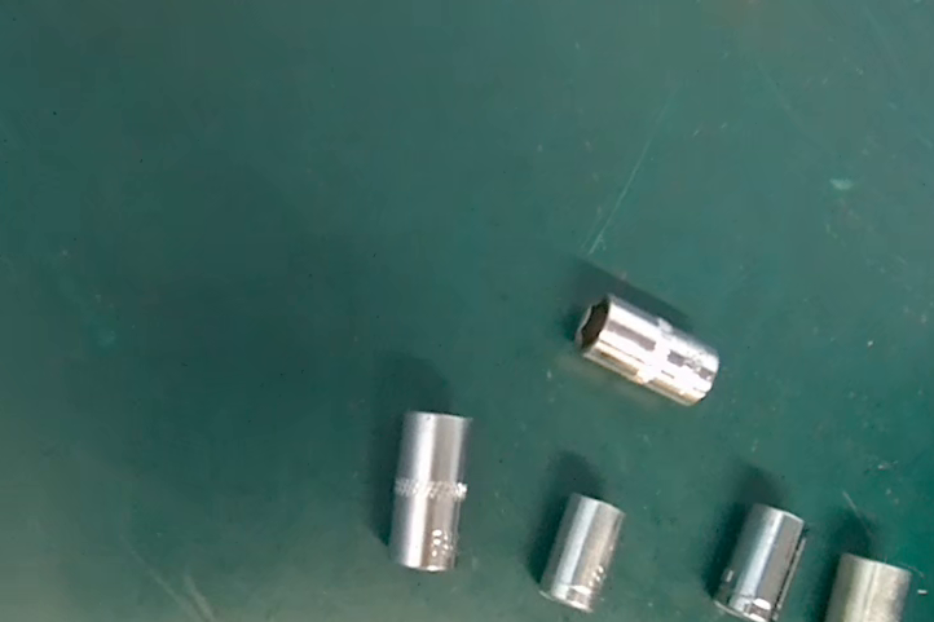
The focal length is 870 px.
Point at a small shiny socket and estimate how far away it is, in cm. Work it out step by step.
Position in the image: (586, 536)
Edges: (565, 605), (600, 501)
Apparent size = sqrt((600 - 565)**2 + (605 - 501)**2) = 110 px
Real size ~ 1.9 cm
Distance = focal length * real size / apparent size = 870 * 1.9 / 110 = 15.0 cm
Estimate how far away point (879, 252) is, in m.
0.182
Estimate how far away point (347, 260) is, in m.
0.151
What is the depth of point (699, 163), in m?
0.168
